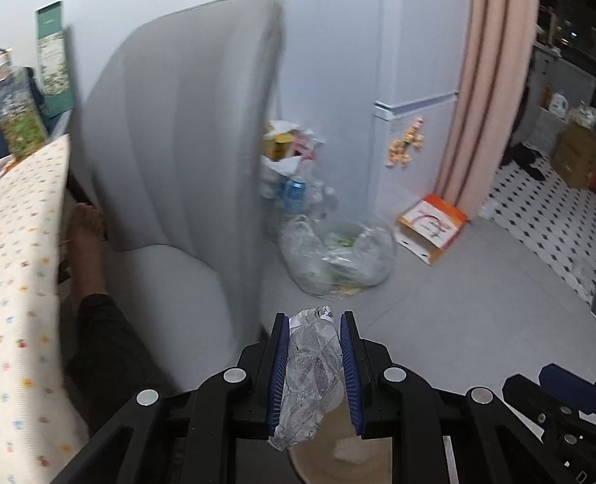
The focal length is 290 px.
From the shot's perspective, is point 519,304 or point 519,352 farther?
point 519,304

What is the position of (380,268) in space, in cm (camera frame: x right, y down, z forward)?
(25.0, 7.9, 85.0)

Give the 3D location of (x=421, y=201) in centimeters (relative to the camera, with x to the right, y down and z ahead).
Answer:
(51.7, -17.2, 113.1)

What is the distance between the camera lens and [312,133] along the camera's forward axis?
3.290ft

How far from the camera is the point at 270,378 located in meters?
0.08

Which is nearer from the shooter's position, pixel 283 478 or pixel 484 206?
pixel 283 478

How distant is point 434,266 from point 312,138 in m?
0.67

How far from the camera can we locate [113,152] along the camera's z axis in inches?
17.99

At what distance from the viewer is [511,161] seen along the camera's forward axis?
1606mm

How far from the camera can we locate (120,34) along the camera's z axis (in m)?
0.58

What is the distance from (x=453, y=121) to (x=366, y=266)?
2.234 ft

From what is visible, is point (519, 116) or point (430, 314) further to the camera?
point (519, 116)

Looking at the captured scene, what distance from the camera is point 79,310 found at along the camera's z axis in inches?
15.20

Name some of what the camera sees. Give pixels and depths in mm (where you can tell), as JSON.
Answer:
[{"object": "round cream trash bin", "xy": [340, 478]}, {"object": "grey chair", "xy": [181, 145], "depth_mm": 412}, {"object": "crumpled clear wrapper", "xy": [309, 370]}]

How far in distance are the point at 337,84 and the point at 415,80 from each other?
0.773 ft

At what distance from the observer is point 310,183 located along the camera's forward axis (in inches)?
38.03

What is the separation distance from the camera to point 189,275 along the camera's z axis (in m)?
0.53

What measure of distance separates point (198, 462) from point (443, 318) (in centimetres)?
101.0
